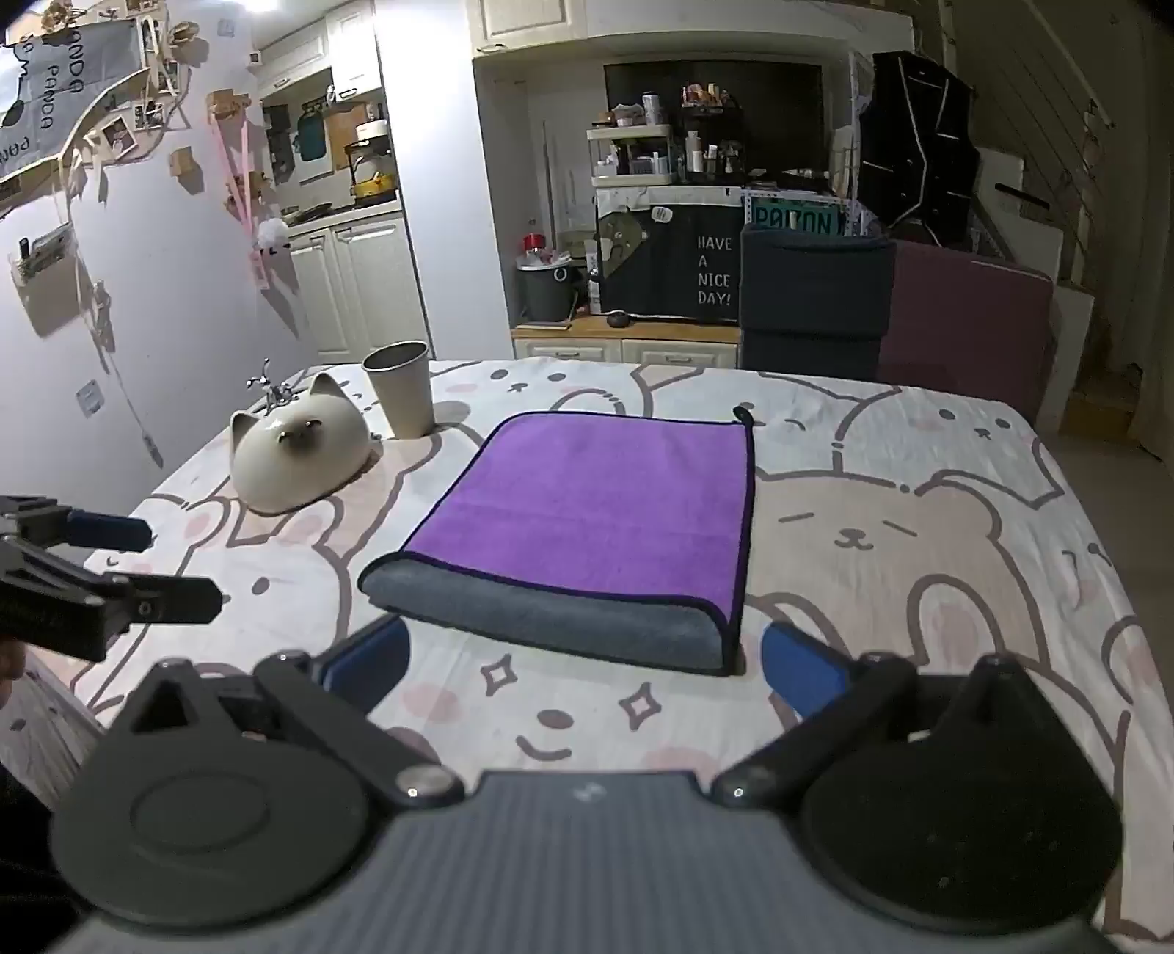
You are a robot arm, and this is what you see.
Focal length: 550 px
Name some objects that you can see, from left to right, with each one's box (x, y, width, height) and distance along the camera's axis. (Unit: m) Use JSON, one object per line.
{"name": "white cat-shaped container", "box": [230, 373, 144, 142], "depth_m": 0.524}
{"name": "purple towel", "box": [360, 412, 394, 259], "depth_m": 0.473}
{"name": "metal cup", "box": [362, 341, 73, 99], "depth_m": 0.582}
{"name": "gray trash bin", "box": [517, 261, 63, 61], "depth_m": 2.285}
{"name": "dark chair", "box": [740, 226, 156, 155], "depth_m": 1.152}
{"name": "green license plate", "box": [751, 197, 91, 38], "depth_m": 1.774}
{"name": "black jacket", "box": [858, 51, 121, 194], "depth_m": 1.379}
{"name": "maroon sofa", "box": [878, 241, 175, 179], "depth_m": 1.546}

